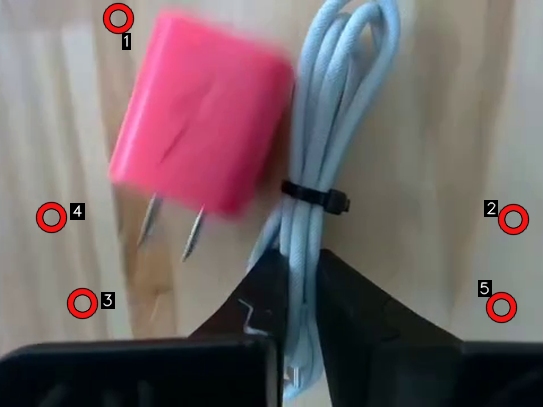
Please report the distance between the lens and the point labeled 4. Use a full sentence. The estimated depth of the point labeled 4 from the camera is 11.2cm.
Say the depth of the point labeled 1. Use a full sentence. By my estimate, the point labeled 1 is 10.3cm from the camera.
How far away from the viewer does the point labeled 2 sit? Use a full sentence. By my estimate, the point labeled 2 is 11.2cm from the camera.
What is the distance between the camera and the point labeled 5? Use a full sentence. Relative to the camera, the point labeled 5 sits at a depth of 11.7cm.
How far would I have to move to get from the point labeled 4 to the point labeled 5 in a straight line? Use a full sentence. The point labeled 5 lies at a distance from the point labeled 4 of about 14.6cm.
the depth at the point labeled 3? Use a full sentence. The camera sees the point labeled 3 at a depth of 11.7cm.
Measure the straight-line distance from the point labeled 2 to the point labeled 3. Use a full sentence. The vector from the point labeled 2 to the point labeled 3 has a length of 13.9cm.
